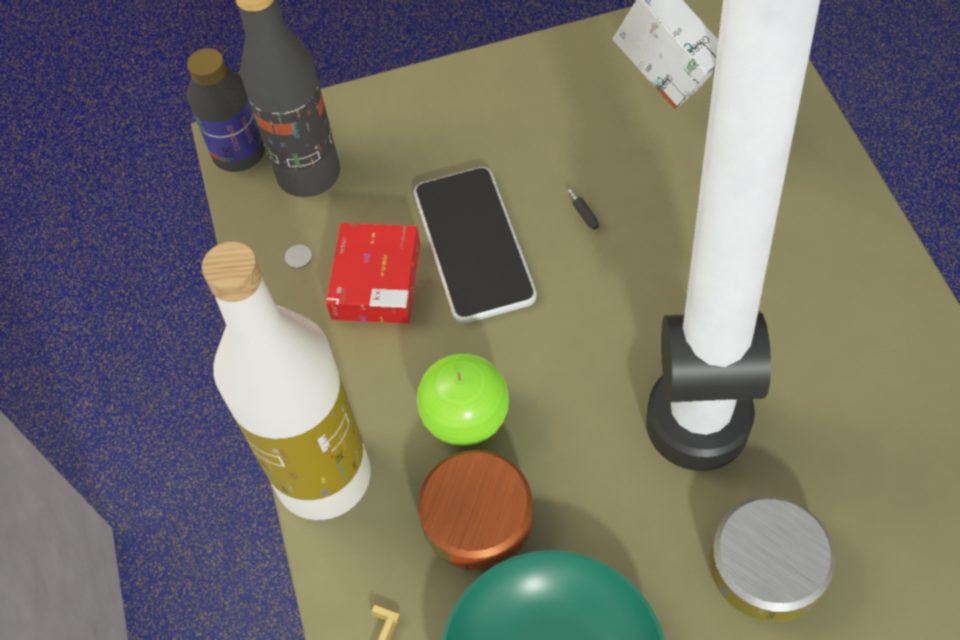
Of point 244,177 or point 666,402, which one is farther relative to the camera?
point 244,177

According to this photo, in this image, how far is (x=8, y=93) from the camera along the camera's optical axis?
225.7 cm

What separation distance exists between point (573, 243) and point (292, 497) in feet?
1.087

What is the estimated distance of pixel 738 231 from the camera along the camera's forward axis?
67.7 cm

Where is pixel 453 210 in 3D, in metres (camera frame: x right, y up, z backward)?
(-0.023, 0.097, -1.015)

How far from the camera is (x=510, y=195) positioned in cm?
103.0

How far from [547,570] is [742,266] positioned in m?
0.275

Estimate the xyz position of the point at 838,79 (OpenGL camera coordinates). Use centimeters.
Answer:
(67.1, 45.0, -215.4)

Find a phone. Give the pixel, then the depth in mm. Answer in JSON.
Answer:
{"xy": [474, 245], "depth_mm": 995}

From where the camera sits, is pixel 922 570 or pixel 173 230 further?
pixel 173 230

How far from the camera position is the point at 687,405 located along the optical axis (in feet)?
2.747

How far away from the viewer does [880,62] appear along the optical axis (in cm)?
217.0

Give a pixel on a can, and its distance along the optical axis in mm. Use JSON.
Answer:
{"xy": [772, 558], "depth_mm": 813}

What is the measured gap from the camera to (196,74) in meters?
0.966

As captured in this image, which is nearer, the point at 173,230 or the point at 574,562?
the point at 574,562

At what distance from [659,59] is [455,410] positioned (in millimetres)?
347

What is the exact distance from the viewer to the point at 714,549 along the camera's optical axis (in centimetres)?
82.3

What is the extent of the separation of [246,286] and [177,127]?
164.3 centimetres

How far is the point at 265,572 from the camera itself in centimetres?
173.3
